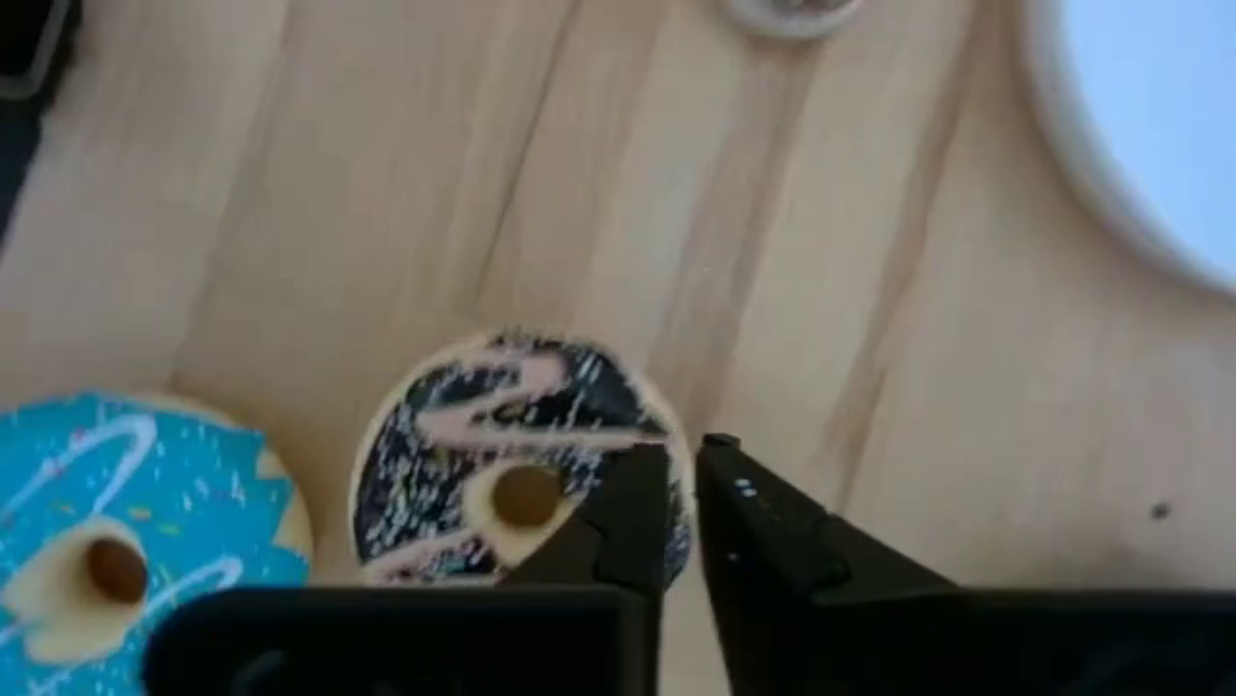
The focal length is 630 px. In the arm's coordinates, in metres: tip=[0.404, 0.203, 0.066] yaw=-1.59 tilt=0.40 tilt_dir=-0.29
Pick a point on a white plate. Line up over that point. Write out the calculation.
White plate: at (1130, 58)
Spot straight below the gripper: (634, 425)
Offset right in the image ≈ 0.151 m
Offset up in the image ≈ 0.111 m
Image right, in the arm's axes = (cos(yaw), sin(yaw)) = (cos(-1.59), sin(-1.59)) = (-0.019, -1.000)
Image up, in the arm's axes = (-sin(yaw), cos(yaw)) = (1.000, -0.019)
Move = offset right * image right + offset up * image up = 0.151 * (-0.019, -1.000) + 0.111 * (1.000, -0.019) = (0.108, -0.153) m
Target = tip + move = (0.404, 0.203) + (0.108, -0.153) = (0.512, 0.050) m
Length of the move = sqrt(0.108^2 + (-0.153)^2) = 0.187 m
Lined up to begin with (within 0.02 m)? 0.187 >= 0.02, so no
